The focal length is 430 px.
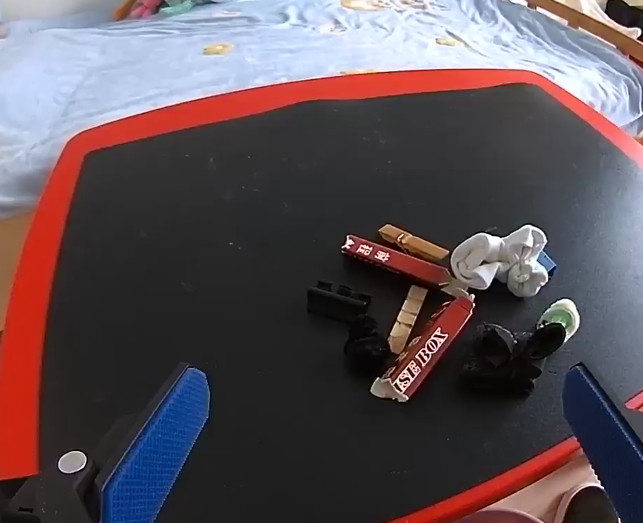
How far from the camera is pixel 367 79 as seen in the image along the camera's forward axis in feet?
1.799

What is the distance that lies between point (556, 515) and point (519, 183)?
1.805 ft

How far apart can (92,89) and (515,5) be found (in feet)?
3.989

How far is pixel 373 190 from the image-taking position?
38.0cm

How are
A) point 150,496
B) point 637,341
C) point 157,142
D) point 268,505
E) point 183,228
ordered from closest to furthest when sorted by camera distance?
point 150,496
point 268,505
point 637,341
point 183,228
point 157,142

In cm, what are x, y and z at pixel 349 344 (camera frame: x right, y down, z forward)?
(1.6, 5.0, 25.7)

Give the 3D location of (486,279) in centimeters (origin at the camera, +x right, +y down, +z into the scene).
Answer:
(11.0, 1.3, 27.2)

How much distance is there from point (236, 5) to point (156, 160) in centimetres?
95.2

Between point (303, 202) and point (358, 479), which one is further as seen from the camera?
point (303, 202)

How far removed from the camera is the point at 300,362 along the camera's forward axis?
26.6 centimetres

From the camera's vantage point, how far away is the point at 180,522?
7.73 inches

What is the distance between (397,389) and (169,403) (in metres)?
0.163

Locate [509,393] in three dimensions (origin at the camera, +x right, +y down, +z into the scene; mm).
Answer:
(114, 83, 239)

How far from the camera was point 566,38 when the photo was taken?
905 millimetres

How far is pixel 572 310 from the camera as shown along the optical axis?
254 millimetres

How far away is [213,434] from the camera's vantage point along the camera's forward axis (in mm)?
233

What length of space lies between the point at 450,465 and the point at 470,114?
41.3 cm

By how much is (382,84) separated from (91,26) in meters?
1.209

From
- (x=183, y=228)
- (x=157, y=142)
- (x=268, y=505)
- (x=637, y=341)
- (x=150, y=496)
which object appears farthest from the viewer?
(x=157, y=142)

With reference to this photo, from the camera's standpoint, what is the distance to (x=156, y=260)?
331 millimetres

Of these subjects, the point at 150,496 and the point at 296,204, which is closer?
the point at 150,496

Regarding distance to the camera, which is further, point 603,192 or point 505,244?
point 603,192

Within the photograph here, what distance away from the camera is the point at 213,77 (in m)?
0.725
